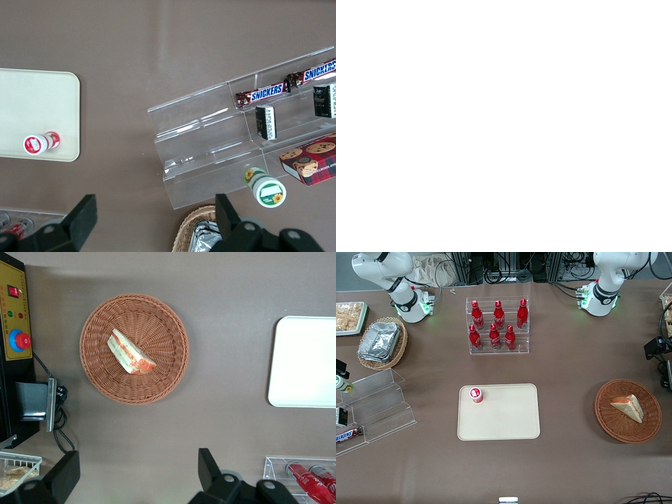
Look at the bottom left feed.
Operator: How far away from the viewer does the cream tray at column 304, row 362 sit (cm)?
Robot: 59 cm, roughly.
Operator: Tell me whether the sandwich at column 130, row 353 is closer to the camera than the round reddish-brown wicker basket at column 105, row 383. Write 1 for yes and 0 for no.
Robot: 1
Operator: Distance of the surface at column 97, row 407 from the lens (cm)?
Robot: The depth is 63 cm.
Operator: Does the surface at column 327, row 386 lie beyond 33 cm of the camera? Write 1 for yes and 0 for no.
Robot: 1
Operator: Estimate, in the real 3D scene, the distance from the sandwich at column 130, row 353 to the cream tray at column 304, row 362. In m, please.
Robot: Estimated: 0.50 m.
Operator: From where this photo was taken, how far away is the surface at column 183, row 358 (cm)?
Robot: It's roughly 55 cm from the lens.
